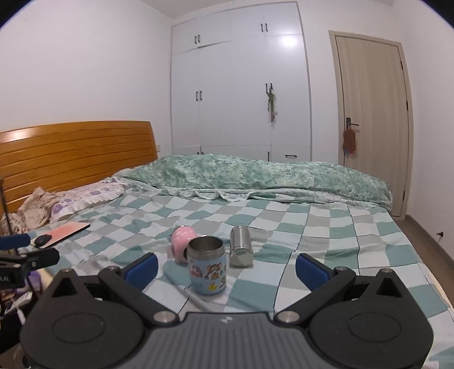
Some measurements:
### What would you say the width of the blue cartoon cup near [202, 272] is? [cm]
7.8 centimeters

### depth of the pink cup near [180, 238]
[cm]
55.9 centimeters

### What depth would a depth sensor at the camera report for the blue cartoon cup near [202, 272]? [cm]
41.0 centimeters

